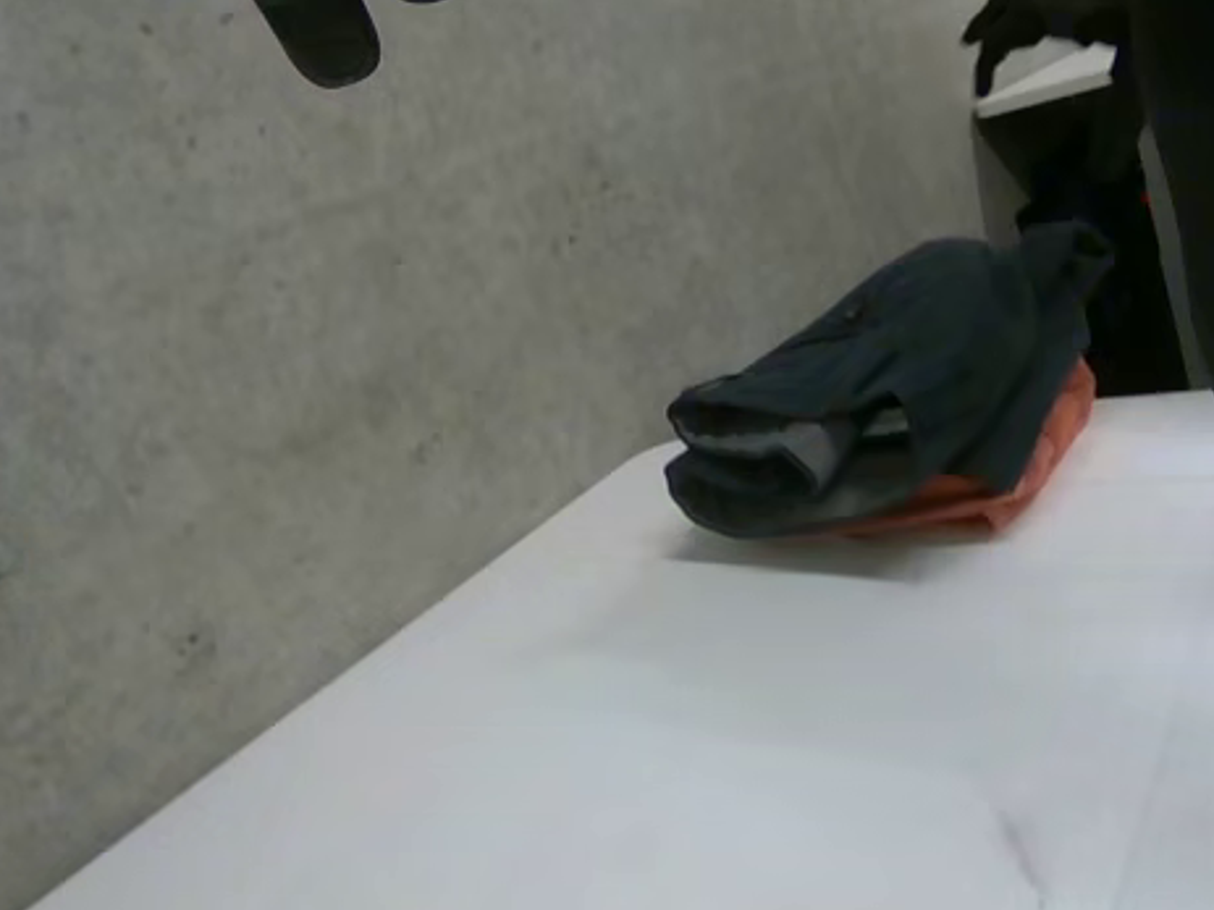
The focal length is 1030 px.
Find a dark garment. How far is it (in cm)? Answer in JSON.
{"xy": [932, 373], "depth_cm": 54.8}
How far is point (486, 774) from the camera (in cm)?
52.0
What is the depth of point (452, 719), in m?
0.587
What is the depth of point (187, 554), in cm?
63.8
